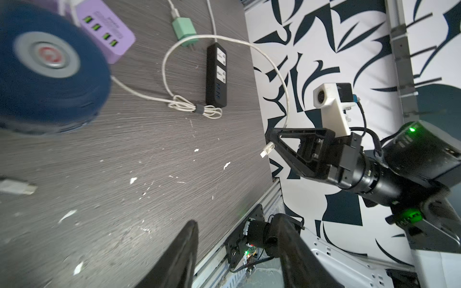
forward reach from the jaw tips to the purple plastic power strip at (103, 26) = 19.0 cm
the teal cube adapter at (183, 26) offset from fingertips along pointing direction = 34.4 cm
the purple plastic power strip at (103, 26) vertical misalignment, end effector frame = 11.6 cm up
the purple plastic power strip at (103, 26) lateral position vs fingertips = 17.4 cm to the left
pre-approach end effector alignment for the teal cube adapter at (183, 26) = 10.9 cm to the left; 13.3 cm up
